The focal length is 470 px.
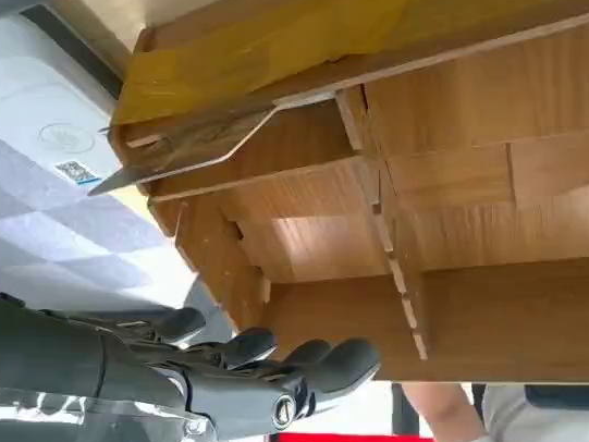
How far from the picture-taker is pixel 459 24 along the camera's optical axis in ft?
0.498

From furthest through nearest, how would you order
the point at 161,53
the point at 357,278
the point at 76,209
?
the point at 76,209 → the point at 357,278 → the point at 161,53

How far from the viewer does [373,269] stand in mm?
284

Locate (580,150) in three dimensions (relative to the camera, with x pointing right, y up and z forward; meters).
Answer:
(0.114, 0.028, 0.198)

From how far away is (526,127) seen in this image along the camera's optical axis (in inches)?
6.97

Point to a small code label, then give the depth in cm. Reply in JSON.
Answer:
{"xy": [77, 172], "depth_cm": 29.6}

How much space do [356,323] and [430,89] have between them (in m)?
0.147

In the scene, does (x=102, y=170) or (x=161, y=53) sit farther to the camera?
(x=102, y=170)

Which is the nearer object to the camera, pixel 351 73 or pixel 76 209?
pixel 351 73

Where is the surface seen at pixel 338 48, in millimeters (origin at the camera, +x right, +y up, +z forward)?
(15, 60, 166)

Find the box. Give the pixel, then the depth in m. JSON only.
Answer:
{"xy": [467, 317], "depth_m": 0.254}

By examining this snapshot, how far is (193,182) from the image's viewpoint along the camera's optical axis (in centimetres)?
20.8

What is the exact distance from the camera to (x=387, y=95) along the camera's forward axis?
7.30 inches

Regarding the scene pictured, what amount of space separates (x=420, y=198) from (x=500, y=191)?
3.4 centimetres

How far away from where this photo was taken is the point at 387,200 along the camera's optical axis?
20.7 cm

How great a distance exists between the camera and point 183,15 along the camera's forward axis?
22.3cm

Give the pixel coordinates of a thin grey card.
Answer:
[178,152]

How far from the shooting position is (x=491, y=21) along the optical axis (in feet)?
0.484

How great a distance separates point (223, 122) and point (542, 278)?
18.2 centimetres
